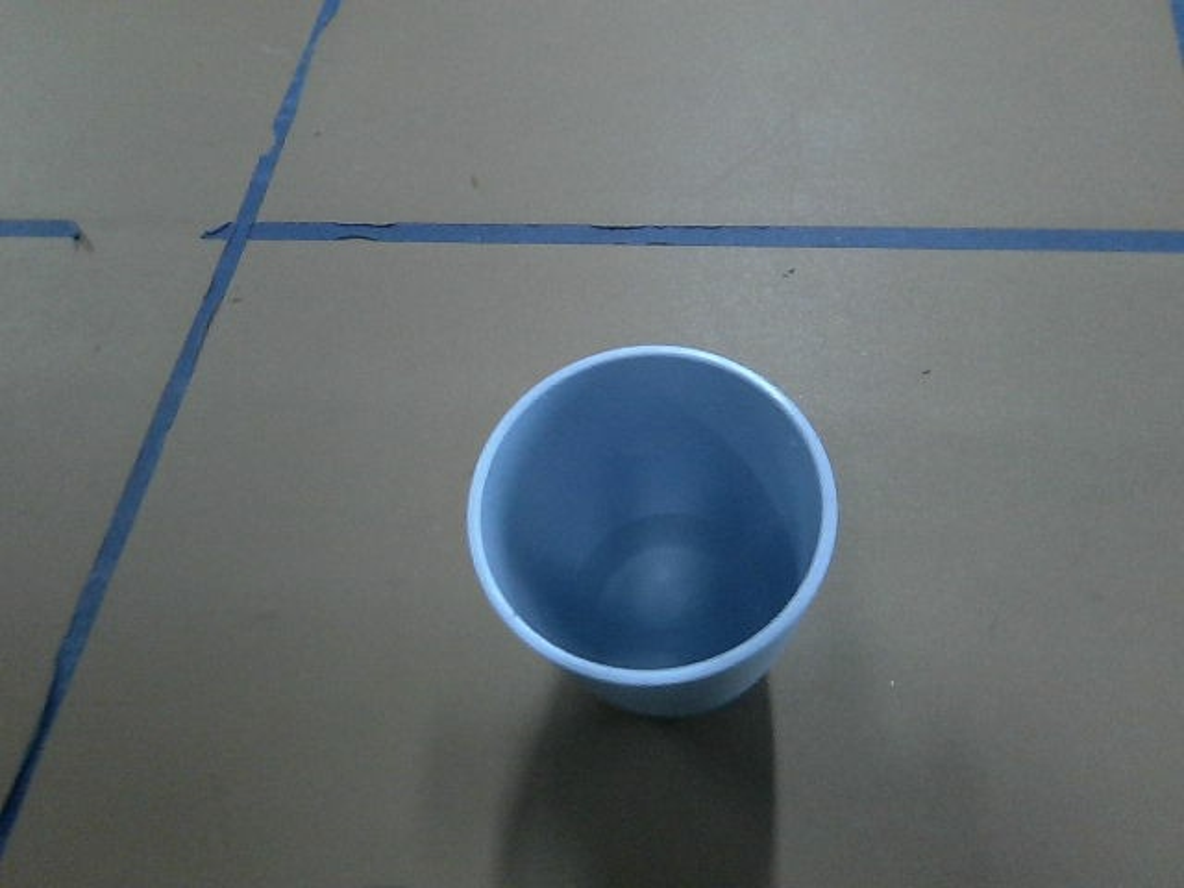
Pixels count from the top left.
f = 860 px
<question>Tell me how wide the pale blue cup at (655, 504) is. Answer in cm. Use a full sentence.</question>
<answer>A grasp on the pale blue cup at (655, 504) requires a jaw opening of about 7.9 cm.</answer>
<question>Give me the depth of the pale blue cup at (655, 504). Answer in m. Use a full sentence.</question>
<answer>The range from the camera to the pale blue cup at (655, 504) is 0.262 m.</answer>
